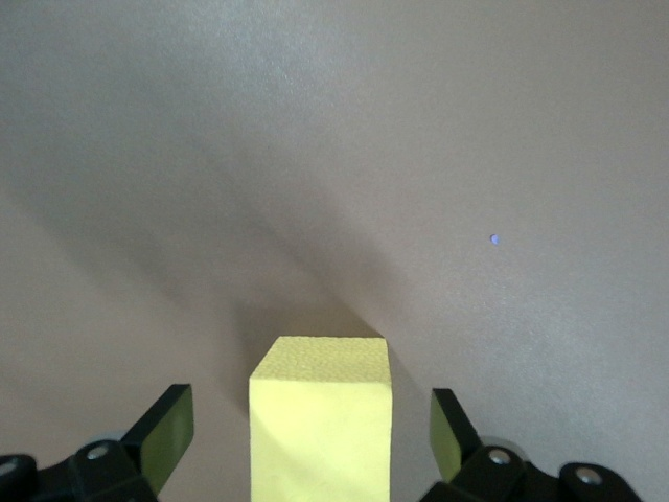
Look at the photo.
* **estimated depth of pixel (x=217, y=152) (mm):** 217
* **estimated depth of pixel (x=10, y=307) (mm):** 237
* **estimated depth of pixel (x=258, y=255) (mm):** 222
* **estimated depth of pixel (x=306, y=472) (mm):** 169
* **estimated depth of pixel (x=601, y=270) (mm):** 207
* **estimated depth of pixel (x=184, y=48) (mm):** 212
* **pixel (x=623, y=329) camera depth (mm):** 210
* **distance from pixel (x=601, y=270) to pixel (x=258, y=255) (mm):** 180
